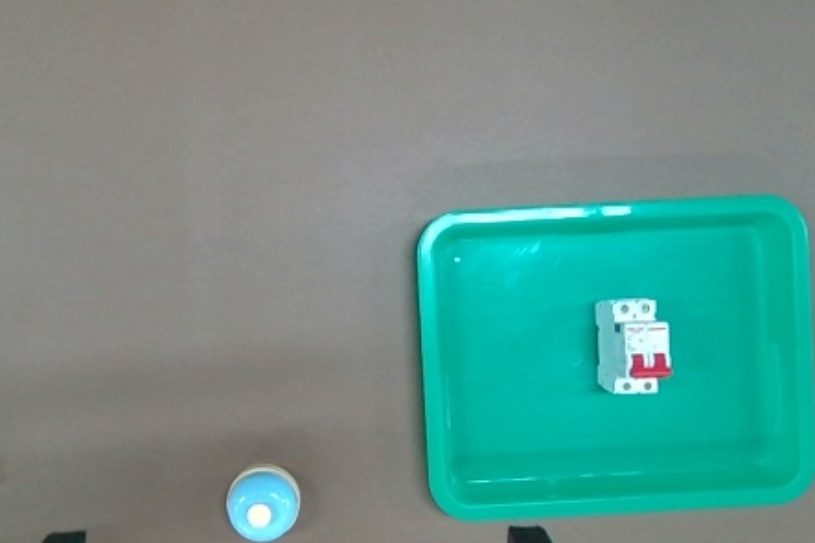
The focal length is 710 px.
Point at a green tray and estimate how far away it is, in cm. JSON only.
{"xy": [527, 437], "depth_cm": 63.2}
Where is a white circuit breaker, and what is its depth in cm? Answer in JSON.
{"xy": [631, 335], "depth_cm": 56.9}
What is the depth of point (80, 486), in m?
0.634
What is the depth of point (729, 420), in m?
0.631
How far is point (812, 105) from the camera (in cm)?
62.6
